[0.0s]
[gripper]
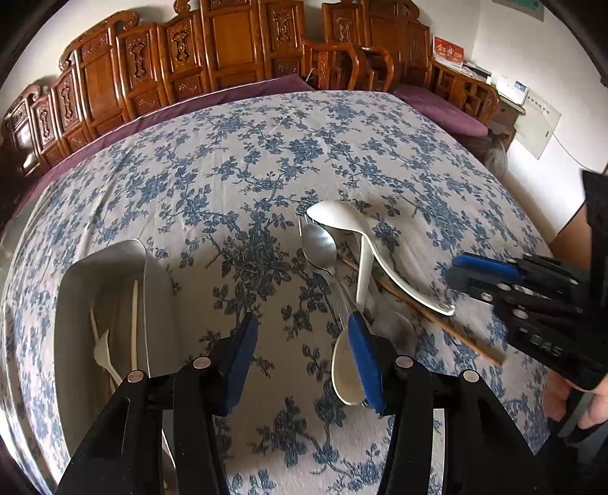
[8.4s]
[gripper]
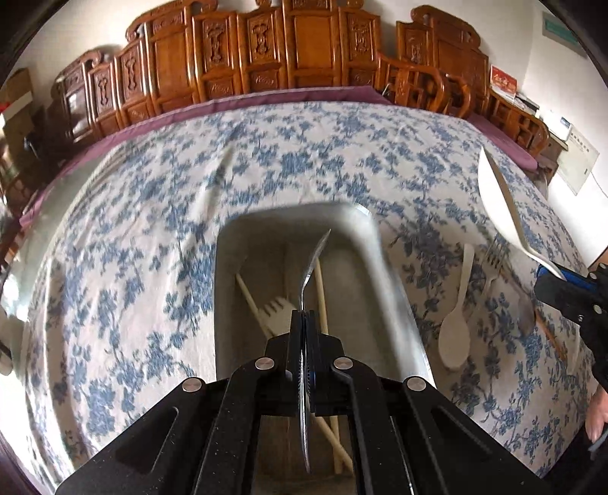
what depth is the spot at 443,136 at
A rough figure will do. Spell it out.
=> sixteen inches
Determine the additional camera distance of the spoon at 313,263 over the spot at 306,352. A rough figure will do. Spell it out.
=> five inches
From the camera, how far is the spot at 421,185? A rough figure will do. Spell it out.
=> eleven inches
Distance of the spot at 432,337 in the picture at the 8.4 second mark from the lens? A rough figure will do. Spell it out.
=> seven inches
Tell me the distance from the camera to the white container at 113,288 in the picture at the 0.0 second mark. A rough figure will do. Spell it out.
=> seven inches
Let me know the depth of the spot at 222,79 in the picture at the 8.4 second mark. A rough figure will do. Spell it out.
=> thirty-three inches
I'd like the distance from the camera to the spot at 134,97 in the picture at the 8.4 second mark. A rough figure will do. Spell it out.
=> thirty inches
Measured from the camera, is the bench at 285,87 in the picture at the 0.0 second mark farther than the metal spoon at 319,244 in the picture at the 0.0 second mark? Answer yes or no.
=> yes
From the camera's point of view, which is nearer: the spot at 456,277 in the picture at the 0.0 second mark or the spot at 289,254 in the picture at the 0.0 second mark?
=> the spot at 456,277 in the picture at the 0.0 second mark
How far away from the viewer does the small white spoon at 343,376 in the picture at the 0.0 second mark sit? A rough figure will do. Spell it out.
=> five inches
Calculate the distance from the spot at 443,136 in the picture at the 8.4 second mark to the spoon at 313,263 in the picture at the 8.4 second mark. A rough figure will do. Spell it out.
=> eighteen inches
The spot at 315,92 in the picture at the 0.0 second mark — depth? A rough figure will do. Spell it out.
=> nineteen inches
